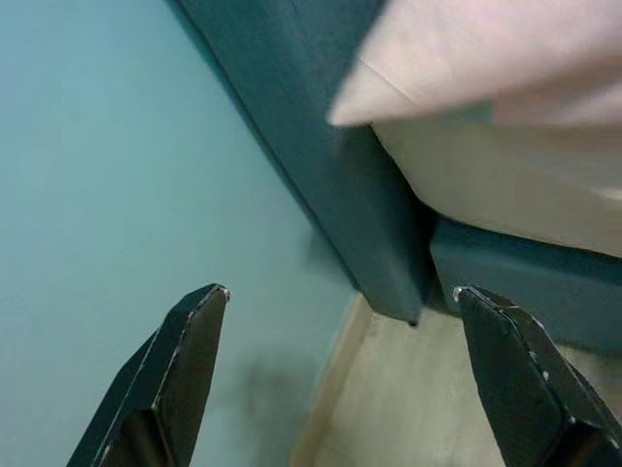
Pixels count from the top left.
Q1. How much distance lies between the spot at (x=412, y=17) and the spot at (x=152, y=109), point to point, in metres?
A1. 0.199 m

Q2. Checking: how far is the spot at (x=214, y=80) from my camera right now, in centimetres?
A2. 34.5 cm

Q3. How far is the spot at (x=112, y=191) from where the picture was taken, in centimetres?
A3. 29.0 cm

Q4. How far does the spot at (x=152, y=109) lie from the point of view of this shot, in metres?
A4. 0.303 m

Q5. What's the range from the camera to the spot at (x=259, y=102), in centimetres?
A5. 36.5 cm

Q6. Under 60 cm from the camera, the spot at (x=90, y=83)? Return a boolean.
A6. true

